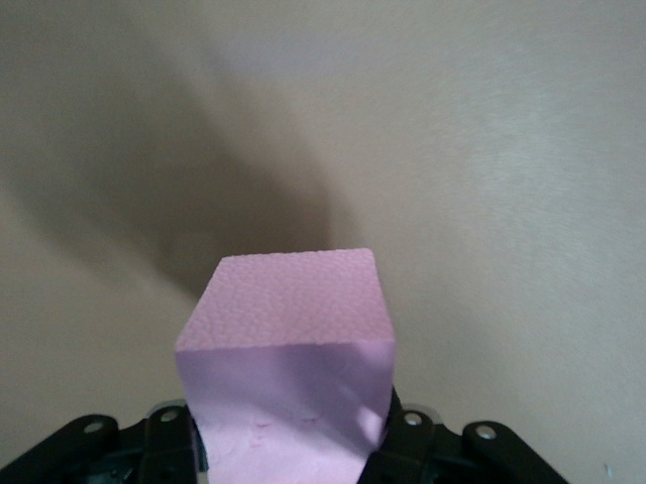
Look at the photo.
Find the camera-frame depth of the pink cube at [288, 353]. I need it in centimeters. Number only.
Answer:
10.5
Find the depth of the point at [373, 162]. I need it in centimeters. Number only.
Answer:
16.8
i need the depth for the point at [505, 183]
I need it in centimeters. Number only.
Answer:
16.8
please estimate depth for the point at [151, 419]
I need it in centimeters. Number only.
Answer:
11.3
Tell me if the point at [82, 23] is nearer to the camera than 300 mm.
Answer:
yes
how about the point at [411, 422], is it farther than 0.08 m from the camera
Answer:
yes
